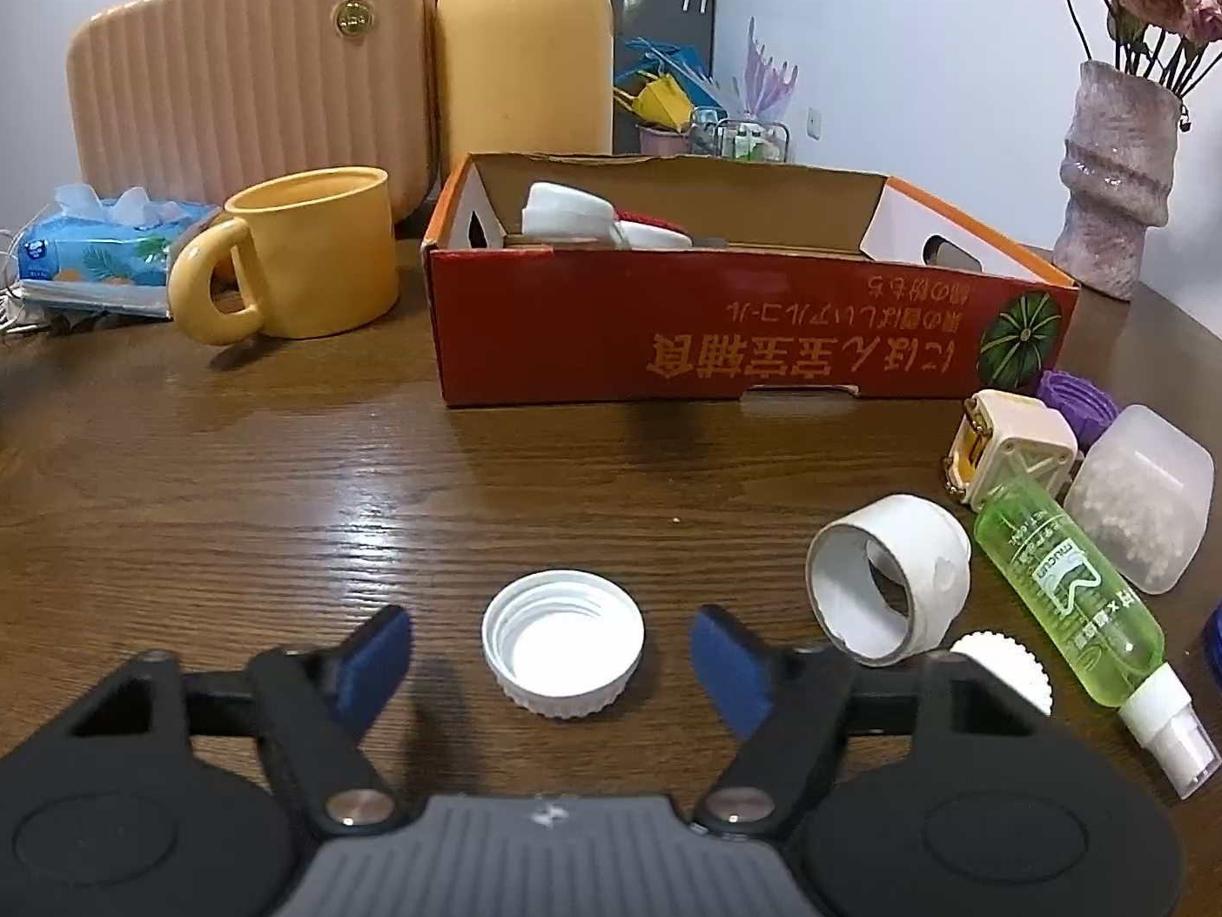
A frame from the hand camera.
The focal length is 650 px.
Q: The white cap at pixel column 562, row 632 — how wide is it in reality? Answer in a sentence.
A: It's about 0.040 metres across.
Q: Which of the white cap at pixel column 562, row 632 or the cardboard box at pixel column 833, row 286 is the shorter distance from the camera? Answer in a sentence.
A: The white cap is nearer.
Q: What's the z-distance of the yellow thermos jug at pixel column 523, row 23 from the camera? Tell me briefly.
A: Roughly 0.386 metres from the viewpoint.
